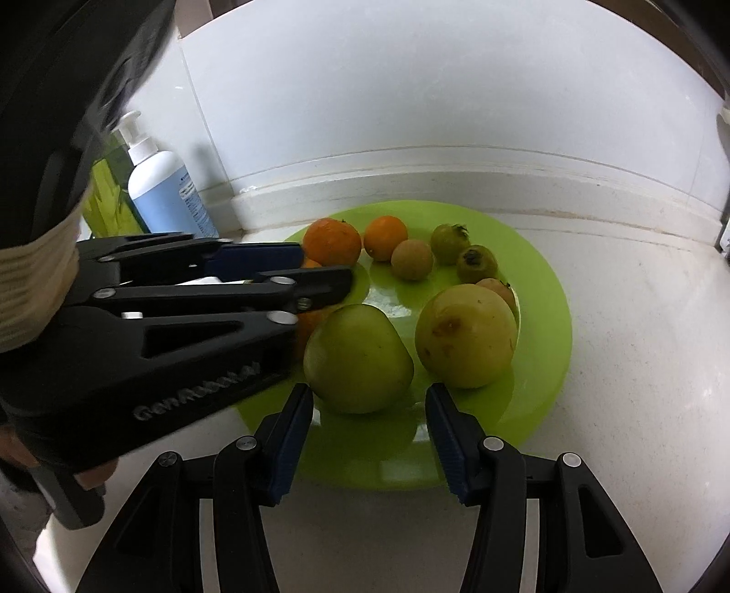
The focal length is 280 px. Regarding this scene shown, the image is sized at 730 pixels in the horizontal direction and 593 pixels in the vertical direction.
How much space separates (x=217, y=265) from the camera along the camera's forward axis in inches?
4.62

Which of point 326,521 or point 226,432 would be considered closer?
point 326,521

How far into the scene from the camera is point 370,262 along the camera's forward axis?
21.0 cm

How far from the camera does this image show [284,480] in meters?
0.071

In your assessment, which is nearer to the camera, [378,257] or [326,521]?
[326,521]

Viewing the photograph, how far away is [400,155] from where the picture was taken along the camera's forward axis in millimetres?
227

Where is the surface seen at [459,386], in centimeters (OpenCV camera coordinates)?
(4.1, 3.3, 12.0)

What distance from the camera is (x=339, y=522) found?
106mm

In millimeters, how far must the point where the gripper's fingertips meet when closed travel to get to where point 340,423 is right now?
23

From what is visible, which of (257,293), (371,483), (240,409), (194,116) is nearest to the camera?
(257,293)

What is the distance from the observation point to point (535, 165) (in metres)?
0.204

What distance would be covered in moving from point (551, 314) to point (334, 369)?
125 mm

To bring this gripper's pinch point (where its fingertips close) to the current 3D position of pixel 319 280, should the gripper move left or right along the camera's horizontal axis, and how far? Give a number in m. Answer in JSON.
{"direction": "left", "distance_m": 0.022}

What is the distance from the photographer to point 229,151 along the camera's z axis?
230 millimetres

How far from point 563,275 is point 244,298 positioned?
21.6cm

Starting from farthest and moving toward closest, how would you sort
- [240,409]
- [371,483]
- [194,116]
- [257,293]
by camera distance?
[194,116] > [240,409] > [371,483] > [257,293]

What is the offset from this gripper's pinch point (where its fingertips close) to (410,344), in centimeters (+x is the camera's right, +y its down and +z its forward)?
(2.3, -1.9, 3.1)

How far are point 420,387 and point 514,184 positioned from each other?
20.7cm

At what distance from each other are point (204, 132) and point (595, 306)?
0.384 meters

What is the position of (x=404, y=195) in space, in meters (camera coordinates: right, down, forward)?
(0.034, -0.110, 0.246)

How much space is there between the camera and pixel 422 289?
0.185 m

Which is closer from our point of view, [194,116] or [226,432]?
[226,432]

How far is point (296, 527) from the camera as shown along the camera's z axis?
0.105 meters

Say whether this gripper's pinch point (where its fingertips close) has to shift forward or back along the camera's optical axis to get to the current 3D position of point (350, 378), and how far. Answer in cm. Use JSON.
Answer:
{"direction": "back", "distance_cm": 2.3}

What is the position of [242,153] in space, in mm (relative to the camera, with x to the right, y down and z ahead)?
(-128, -163, 233)

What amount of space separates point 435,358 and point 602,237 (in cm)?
24.3

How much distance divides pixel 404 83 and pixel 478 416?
24.5cm
